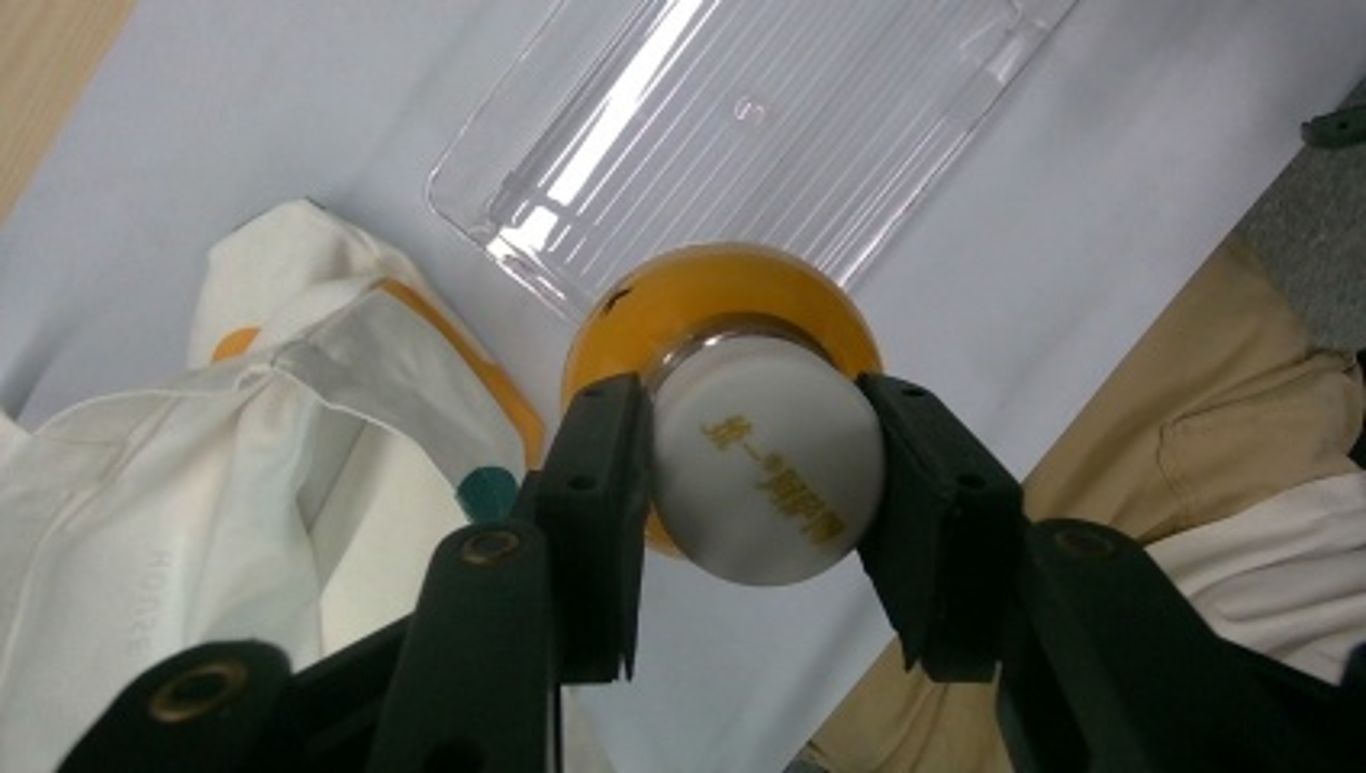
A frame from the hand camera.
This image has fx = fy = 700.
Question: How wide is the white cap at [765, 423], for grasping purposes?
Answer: 0.029 m

